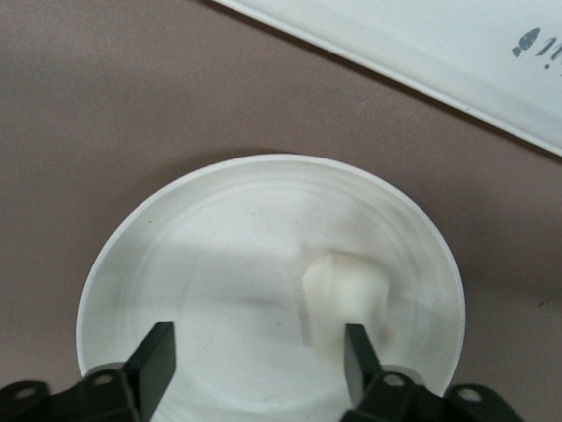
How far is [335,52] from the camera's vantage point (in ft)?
0.589

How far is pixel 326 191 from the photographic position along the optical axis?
19.3cm

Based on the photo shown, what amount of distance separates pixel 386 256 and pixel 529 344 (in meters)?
0.124

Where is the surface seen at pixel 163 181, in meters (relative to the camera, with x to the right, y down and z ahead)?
(-0.059, -0.015, 0.194)

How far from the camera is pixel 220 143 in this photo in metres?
0.191

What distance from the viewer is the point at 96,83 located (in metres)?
0.177

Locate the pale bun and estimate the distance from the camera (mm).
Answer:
[341,290], 203 mm

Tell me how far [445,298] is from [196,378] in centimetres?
14.6

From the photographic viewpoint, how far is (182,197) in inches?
7.16

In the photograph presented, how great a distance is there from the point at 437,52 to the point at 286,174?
0.095m

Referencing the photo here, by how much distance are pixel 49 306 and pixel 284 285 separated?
126 millimetres

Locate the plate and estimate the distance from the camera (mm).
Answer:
[221, 254], 201 mm

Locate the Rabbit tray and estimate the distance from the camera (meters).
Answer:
[438, 37], 0.182 meters

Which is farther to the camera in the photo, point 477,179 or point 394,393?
point 477,179

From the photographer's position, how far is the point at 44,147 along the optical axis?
0.599ft

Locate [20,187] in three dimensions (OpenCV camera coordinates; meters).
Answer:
(-0.127, -0.011, 0.186)

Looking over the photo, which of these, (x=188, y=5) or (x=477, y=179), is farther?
(x=477, y=179)

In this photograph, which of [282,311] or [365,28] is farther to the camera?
[282,311]

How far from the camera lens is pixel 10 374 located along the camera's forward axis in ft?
0.696

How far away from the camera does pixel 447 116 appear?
198 millimetres
